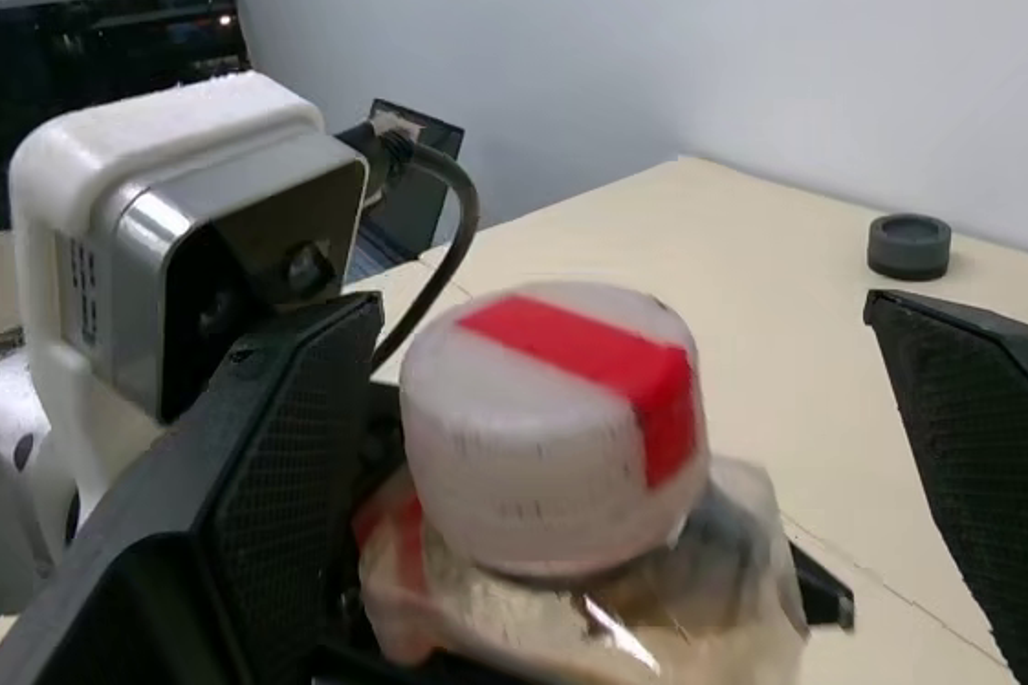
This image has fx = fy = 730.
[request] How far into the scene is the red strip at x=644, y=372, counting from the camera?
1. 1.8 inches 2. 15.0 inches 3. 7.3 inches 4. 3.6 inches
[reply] 4
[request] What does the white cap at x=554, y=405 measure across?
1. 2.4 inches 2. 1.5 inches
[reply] 2
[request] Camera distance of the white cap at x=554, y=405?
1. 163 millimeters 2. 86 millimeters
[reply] 2
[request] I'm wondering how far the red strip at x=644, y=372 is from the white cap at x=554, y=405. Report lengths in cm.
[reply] 1.2 centimeters.
